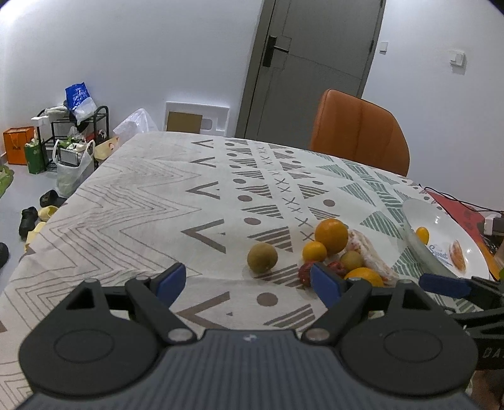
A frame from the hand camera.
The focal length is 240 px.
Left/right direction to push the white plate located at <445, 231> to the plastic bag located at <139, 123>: left.
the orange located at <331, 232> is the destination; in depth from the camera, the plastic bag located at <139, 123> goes closer
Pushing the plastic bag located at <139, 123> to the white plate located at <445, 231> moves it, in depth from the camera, closer
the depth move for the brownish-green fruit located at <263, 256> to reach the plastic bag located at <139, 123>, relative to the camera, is farther
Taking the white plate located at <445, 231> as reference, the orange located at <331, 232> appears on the left side in the photo.
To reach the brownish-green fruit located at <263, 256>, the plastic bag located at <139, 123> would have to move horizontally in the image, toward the right.
